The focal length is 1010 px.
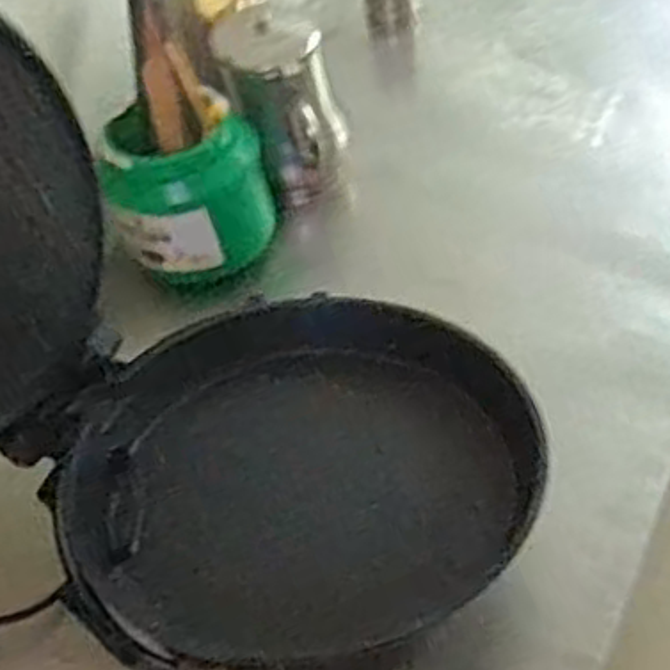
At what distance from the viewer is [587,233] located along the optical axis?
1009mm

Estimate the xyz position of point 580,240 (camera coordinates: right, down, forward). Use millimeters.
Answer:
(248, -94, 1004)

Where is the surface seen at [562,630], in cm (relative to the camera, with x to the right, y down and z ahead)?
(17.1, 22.2, 72.4)

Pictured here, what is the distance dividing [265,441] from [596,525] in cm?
26.7

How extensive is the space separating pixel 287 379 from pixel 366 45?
691 millimetres

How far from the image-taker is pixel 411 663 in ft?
2.383

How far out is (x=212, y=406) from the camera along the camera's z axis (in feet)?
2.457

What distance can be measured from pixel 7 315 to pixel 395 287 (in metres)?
0.377

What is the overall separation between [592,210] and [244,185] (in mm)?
351

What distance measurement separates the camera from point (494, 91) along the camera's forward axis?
3.882 ft

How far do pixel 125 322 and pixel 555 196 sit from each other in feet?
1.490

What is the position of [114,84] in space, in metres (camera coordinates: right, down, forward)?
(-0.196, -0.224, 0.979)

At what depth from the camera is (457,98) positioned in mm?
1205

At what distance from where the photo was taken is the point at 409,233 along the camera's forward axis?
41.52 inches

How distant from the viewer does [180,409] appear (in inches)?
29.25

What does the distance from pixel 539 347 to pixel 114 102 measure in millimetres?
447

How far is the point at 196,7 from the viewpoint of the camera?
3.533 feet

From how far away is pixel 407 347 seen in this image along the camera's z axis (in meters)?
0.759
